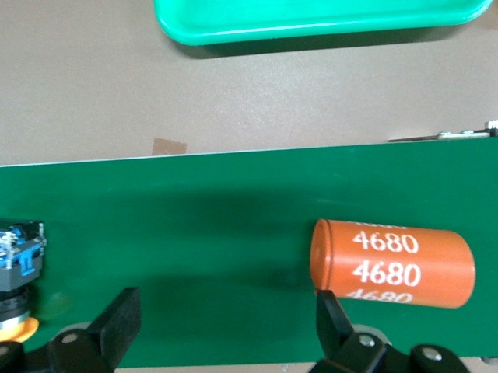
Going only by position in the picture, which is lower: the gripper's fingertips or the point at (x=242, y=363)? the point at (x=242, y=363)
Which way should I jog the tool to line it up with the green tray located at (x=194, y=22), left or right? left
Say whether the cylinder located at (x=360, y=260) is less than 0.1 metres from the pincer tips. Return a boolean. true
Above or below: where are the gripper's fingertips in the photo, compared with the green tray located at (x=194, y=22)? below
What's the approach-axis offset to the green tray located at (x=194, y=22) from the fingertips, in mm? 104
